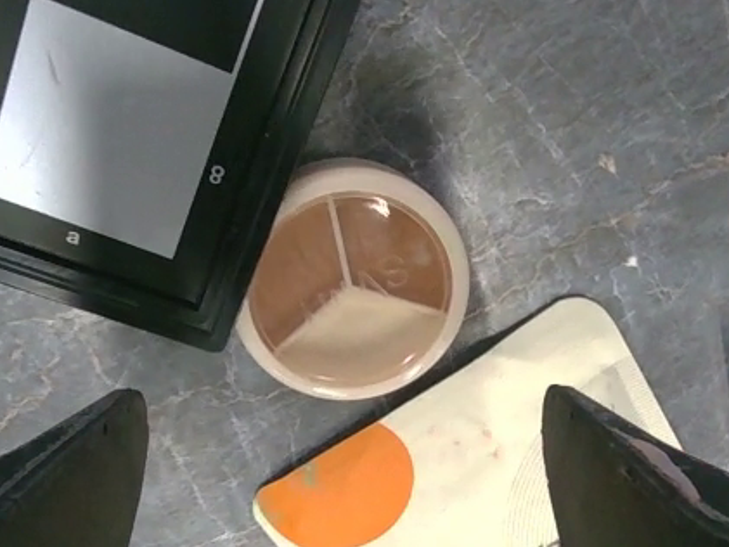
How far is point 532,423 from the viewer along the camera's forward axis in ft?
0.60

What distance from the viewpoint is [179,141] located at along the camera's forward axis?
0.444 feet

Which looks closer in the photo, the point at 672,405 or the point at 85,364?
the point at 85,364

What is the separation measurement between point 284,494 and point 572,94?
11.3 cm

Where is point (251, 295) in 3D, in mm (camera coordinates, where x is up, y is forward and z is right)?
(-4, 148, -22)

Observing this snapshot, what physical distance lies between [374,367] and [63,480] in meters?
0.07

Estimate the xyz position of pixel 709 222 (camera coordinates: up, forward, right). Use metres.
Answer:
(0.012, 0.175, 0.080)

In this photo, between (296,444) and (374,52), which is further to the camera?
(296,444)

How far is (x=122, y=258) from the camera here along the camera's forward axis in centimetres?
14.0

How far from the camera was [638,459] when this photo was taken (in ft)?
0.33

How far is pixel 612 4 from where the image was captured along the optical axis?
15.8 cm

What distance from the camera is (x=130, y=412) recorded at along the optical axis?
0.14 meters

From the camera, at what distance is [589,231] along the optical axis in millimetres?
172

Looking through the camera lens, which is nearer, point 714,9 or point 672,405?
point 714,9

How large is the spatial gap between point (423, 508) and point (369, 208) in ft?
0.27

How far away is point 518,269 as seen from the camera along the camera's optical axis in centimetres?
17.2

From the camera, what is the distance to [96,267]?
0.460 feet

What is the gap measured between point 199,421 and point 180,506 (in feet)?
0.08

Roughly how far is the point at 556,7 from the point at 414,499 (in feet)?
0.39

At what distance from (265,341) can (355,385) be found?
2.1cm

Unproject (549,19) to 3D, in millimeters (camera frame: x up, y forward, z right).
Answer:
(52, 157, 38)
